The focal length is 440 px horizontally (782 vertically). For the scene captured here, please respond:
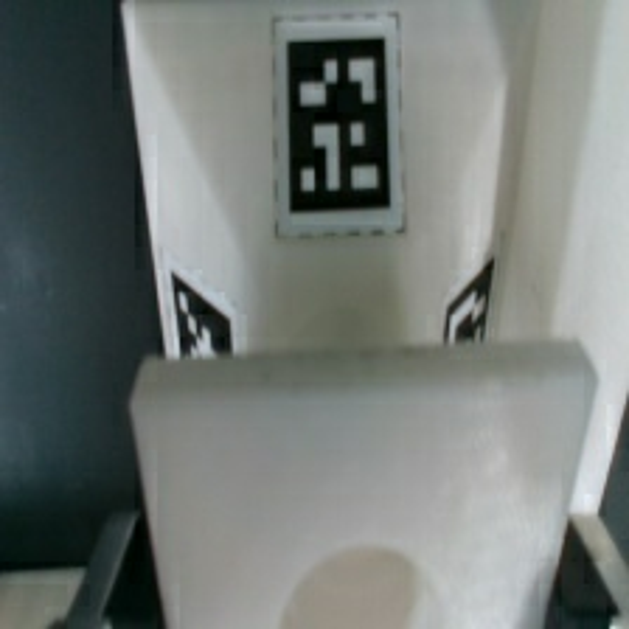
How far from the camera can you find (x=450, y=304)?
0.096m

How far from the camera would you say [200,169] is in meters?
0.089

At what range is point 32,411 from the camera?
0.130 m

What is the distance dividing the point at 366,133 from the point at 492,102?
0.026 m

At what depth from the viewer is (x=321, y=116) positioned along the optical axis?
0.088 m

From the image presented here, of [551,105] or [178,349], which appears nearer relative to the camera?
[551,105]

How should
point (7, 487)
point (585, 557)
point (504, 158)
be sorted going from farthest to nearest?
point (7, 487) > point (504, 158) > point (585, 557)

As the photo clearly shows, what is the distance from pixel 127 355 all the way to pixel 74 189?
0.095ft

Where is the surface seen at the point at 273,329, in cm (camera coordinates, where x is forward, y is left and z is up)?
(9.2, 0.9, -0.2)

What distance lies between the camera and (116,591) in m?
0.071

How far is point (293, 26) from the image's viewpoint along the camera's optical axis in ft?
0.291

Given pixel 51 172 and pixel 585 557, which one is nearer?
pixel 585 557

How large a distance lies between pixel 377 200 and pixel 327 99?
1.5 centimetres

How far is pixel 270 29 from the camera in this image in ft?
0.290

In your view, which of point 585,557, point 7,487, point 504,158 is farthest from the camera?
point 7,487

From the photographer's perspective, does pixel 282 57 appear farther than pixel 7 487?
No

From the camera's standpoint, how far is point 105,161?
0.109m

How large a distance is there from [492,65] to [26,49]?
0.334 ft

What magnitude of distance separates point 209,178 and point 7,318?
7.2 cm

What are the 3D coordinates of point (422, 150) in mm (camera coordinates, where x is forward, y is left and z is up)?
(89, -21, 18)

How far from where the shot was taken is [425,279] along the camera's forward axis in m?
0.092

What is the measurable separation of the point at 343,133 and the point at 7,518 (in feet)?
0.426

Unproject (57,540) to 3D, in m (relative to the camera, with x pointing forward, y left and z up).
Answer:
(0.144, 0.085, -0.042)
